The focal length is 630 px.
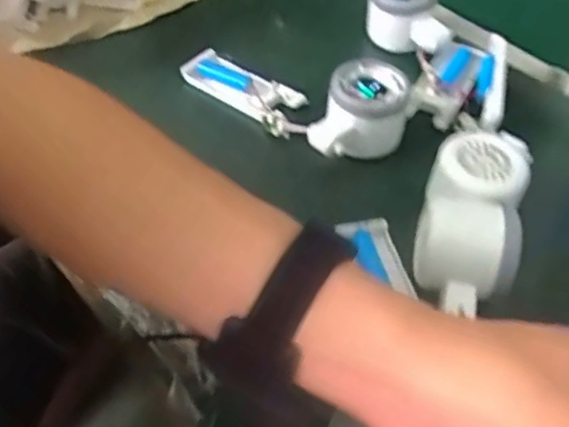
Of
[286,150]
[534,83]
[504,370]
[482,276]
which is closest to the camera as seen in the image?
[504,370]

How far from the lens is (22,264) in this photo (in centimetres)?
66.1

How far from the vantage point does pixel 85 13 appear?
0.622 meters

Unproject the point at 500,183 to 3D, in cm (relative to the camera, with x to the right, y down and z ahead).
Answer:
(13.8, -1.9, 40.9)

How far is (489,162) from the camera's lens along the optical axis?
438mm

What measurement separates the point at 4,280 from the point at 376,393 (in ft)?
1.713

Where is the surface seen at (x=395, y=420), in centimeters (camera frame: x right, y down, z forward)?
(4.3, 8.1, 25.0)

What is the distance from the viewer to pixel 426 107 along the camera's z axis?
545 mm

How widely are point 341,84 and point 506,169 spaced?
0.460 ft

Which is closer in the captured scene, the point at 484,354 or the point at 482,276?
the point at 484,354

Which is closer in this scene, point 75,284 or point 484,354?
point 484,354

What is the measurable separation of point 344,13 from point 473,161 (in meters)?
0.290

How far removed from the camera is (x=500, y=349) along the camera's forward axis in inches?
9.04

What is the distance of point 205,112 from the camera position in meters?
0.556

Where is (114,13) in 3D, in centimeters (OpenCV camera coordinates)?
(-16.8, -19.8, 62.0)

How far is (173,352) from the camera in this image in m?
0.377

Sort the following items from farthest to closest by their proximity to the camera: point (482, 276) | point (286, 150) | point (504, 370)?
point (286, 150) → point (482, 276) → point (504, 370)

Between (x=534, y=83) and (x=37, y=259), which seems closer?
(x=534, y=83)

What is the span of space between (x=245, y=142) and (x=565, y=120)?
0.847 ft

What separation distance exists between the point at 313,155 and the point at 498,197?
14.1 centimetres

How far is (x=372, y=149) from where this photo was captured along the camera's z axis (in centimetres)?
49.5

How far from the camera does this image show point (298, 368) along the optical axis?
10.04 inches

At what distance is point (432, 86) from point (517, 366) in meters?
0.361
